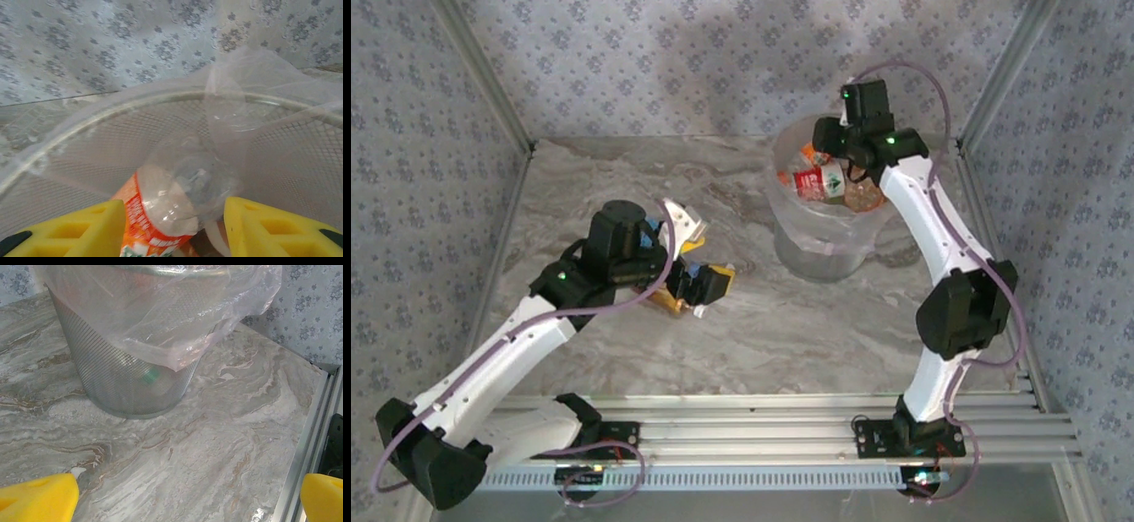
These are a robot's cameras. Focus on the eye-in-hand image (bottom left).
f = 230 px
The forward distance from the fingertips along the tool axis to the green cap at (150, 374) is 0.239 m.
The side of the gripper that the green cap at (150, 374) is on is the left.
